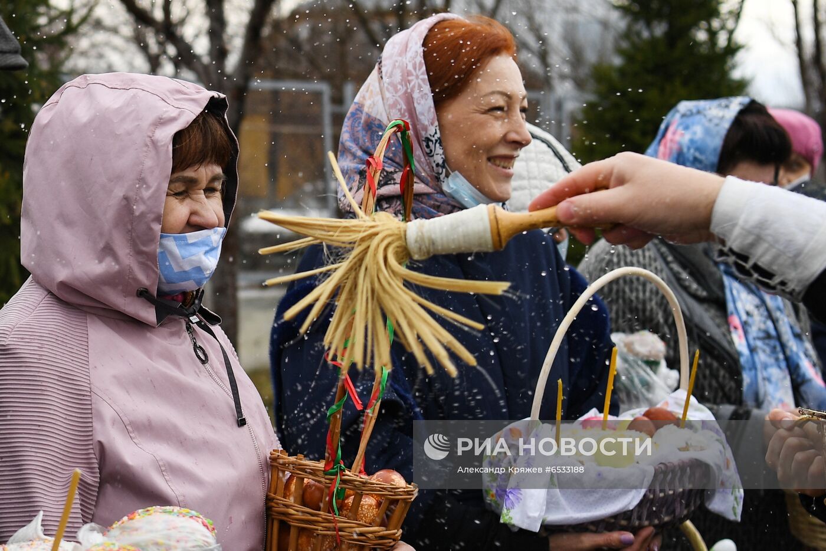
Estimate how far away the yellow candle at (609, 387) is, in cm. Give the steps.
Opposite edges: (615, 347), (604, 429)
Physical size ≈ 20.2 cm
Size in pixels = √((615 − 604)² + (429 − 347)²) = 83 px
Focal length ≈ 870 px
Distance from the camera = focal length × physical size ÷ size in pixels = 870 × 20.2 ÷ 83 = 211.7 cm
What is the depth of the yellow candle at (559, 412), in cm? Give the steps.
Opposite edges: (560, 380), (557, 444)
Physical size ≈ 15.2 cm
Size in pixels = √((560 − 557)² + (444 − 380)²) = 64 px
Distance from the camera = focal length × physical size ÷ size in pixels = 870 × 15.2 ÷ 64 = 206.6 cm
